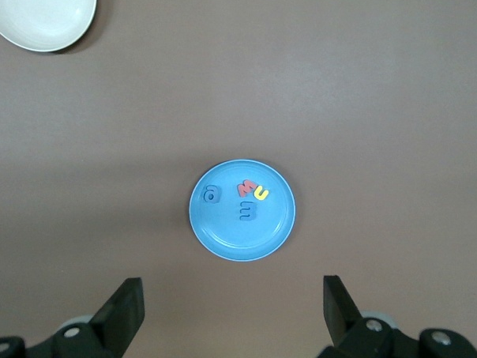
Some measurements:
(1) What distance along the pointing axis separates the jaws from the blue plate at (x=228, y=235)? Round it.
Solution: 42 centimetres
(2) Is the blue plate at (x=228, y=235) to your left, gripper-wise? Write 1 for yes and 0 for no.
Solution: 1
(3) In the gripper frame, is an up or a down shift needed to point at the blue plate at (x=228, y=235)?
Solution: down
